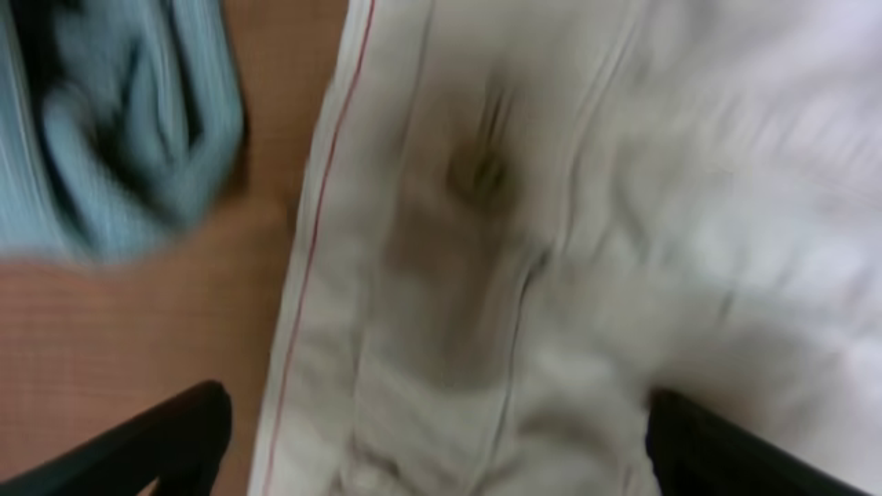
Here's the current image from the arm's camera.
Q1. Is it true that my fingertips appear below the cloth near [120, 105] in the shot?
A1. Yes.

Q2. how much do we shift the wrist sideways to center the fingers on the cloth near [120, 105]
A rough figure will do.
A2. Left by 3 in.

